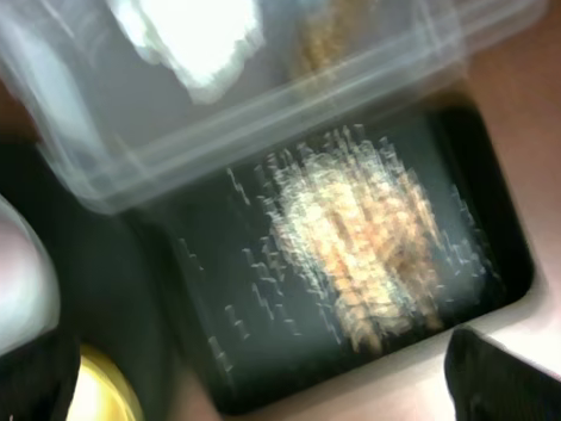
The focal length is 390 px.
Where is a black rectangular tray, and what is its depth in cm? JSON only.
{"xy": [267, 344], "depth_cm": 32.3}
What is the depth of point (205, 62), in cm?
29.4
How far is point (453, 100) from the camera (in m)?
0.339
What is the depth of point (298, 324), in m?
0.325
